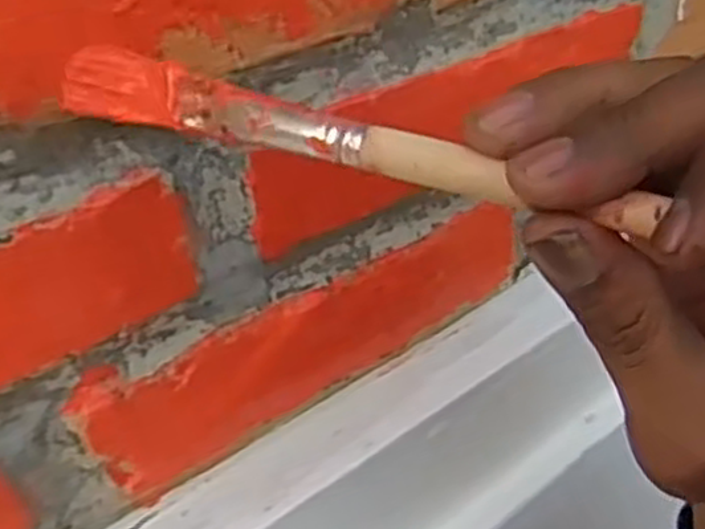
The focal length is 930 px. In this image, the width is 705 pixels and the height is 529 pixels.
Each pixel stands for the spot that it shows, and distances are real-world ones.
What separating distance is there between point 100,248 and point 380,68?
0.307 feet

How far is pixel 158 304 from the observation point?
28.3 cm

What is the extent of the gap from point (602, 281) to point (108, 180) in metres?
0.13

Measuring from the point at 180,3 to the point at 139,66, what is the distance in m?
0.02

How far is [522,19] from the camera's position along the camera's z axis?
0.31 m

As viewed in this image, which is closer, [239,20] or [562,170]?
[562,170]

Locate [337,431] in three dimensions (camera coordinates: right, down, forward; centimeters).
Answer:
(-0.2, 5.8, 33.6)

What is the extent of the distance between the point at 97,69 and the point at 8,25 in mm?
19

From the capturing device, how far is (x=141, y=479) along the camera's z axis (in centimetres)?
30.5

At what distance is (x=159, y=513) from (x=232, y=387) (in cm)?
4.6

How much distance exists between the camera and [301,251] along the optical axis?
31.0 centimetres

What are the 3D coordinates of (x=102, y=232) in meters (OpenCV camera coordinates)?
(-0.059, -0.008, 0.262)

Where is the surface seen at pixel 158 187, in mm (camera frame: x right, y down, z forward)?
(-47, -20, 265)

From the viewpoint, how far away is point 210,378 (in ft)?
0.99

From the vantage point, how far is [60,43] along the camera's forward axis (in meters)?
0.23

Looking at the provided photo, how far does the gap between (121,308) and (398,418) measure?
0.349ft

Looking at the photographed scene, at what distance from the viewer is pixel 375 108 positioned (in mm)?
288

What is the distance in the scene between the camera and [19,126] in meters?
0.24

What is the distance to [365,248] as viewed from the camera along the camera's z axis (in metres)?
0.32
